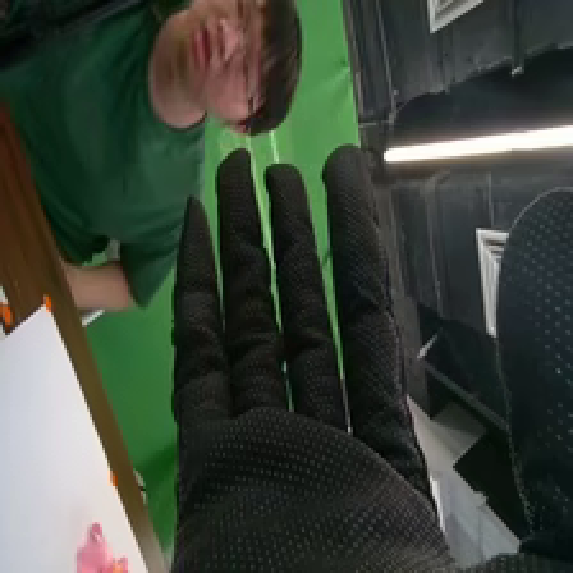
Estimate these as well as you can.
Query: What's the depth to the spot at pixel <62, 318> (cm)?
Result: 37 centimeters.
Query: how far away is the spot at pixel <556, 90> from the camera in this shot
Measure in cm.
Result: 165 centimeters.
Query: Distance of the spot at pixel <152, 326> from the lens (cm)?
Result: 131 centimeters.
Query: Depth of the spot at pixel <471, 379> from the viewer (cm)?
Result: 266 centimeters.
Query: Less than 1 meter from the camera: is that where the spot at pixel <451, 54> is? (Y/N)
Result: N.
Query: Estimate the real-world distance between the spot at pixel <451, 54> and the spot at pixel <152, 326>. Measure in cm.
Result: 218 centimeters.
